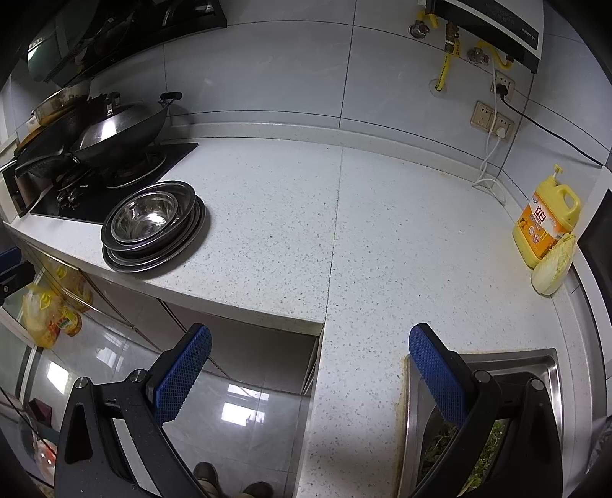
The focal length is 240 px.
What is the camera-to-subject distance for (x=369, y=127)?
594 mm

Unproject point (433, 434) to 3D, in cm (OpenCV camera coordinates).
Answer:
(14.2, 19.9, 17.9)

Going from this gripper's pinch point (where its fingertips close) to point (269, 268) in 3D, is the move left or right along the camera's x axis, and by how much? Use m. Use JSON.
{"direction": "left", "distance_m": 0.053}

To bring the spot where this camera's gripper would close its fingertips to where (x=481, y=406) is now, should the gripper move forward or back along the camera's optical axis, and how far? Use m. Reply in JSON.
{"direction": "back", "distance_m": 0.081}

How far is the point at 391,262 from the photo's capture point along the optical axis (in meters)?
0.35

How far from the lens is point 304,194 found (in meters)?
0.45

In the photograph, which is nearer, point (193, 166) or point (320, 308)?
point (320, 308)

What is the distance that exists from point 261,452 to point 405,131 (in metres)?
1.27

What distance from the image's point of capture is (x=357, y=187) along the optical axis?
1.593ft

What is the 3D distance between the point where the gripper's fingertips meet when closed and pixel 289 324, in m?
0.17

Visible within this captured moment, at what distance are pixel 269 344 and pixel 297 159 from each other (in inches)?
16.99

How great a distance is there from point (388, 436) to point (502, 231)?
56.3 cm

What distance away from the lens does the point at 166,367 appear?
0.07 meters

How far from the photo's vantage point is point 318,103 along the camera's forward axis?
0.56 m

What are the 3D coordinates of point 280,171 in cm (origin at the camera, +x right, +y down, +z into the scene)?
(-6.0, -19.6, 50.5)

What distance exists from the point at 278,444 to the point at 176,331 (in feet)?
2.22

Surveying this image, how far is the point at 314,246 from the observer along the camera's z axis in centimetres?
35.6

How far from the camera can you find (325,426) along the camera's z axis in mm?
193

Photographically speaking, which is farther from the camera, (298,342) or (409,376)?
(298,342)

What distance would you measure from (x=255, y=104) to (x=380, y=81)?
0.37 meters

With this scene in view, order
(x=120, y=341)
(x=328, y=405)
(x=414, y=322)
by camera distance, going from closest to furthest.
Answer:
(x=328, y=405) → (x=414, y=322) → (x=120, y=341)

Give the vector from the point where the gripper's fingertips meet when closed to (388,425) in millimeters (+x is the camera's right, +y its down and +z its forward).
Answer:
(85, 142, 64)

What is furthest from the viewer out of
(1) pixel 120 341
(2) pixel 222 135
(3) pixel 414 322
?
(1) pixel 120 341

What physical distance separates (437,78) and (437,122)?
14.3 cm

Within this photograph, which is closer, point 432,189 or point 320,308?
point 320,308

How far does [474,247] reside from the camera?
0.40 meters

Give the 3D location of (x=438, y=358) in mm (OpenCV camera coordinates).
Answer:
(53, 41, 78)
